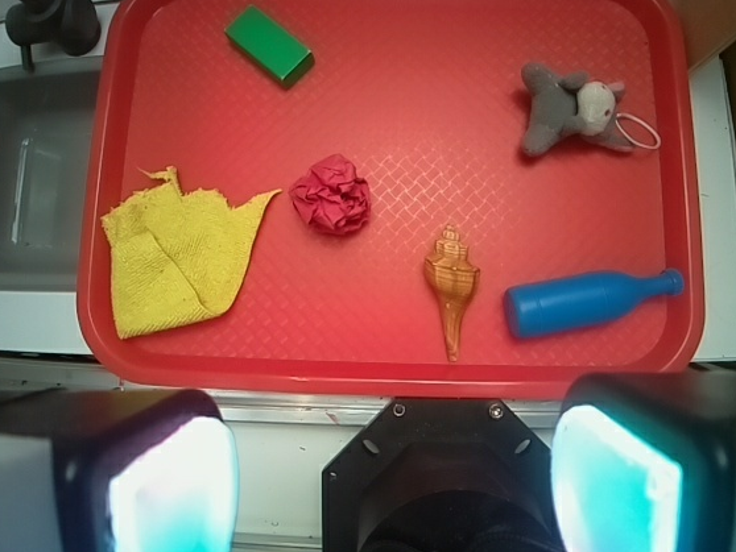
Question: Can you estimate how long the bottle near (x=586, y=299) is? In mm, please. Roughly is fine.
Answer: 115 millimetres

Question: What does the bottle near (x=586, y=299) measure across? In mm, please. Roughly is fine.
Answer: 32 millimetres

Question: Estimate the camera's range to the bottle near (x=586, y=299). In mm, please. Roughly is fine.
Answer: 263 millimetres

